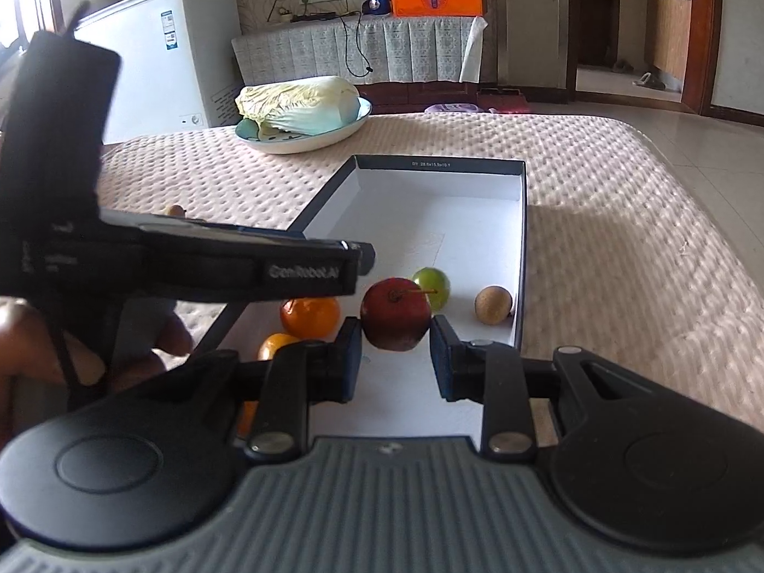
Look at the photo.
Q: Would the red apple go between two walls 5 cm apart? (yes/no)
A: yes
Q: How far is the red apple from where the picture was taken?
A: 13.4 cm
